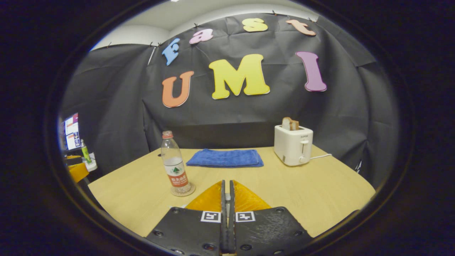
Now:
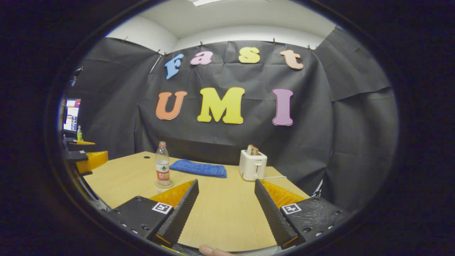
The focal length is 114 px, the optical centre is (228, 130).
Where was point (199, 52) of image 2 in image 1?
[197, 32]
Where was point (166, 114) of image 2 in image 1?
[174, 100]
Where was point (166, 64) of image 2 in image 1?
[163, 52]
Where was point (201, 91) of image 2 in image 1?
[210, 65]
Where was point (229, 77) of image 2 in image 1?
[239, 46]
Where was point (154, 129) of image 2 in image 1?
[165, 121]
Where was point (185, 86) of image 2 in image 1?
[190, 66]
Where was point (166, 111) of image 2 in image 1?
[174, 97]
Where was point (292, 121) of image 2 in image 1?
[325, 86]
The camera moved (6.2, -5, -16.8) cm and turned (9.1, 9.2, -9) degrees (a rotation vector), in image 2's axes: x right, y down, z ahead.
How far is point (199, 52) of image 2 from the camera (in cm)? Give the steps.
Match in image 1: (197, 32)
Lens distortion: too large to triangulate
Depth by eye: about 99.4 cm
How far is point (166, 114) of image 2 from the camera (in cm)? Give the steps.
Match in image 1: (174, 100)
Lens distortion: too large to triangulate
Depth by eye: about 93.7 cm
